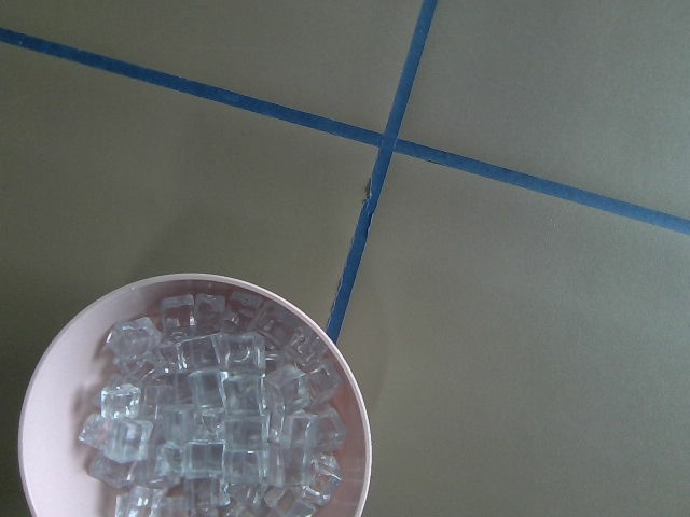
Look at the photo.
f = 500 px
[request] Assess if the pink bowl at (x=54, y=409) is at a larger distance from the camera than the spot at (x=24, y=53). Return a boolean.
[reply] false
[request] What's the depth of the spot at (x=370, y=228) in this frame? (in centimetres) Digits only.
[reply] 37.1
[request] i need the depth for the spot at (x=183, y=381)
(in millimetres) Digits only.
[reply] 321
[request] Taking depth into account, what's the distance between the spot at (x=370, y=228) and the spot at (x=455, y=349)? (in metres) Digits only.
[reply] 0.110
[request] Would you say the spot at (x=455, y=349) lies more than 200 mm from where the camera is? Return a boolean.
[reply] true
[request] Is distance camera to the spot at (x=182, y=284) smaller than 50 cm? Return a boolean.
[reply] true
